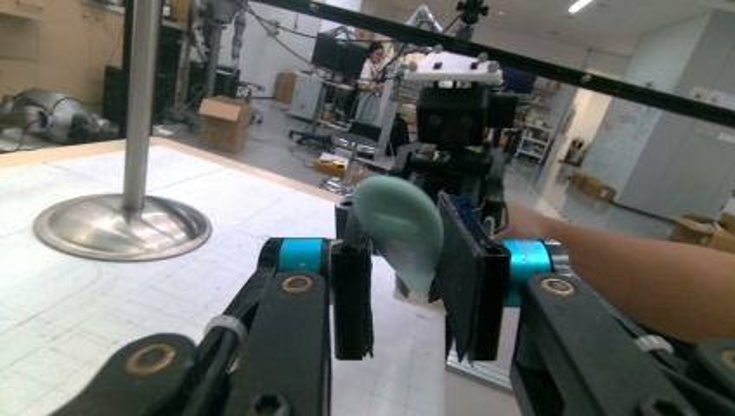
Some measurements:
> From this vantage point, how far off is the spot at 184,385 in cm? Roughly is fine. Number only.
5
> What depth does the camera see the spot at 279,75 at in cm? Roughly is fine. Number only.
433
> Estimate how far from the lens the spot at 702,292 is. Give it in cm. Roughly is fine. Number only.
27
> Distance from the spot at 184,385 to the spot at 279,75 in cm? Roughly is fine. Number only.
466
> Depth to the spot at 247,110, please. Give it in cm. Roughly is fine. Number only.
297
> what depth is the spot at 560,144 at
Give it in cm. Roughly is fine. Number only.
496
> Let me know the depth of the spot at 300,299. Give it in cm. Roughly is fine. Number only.
7
> How far is the spot at 479,312 from where the picture was taken in cm? Roughly is fine. Number only.
8
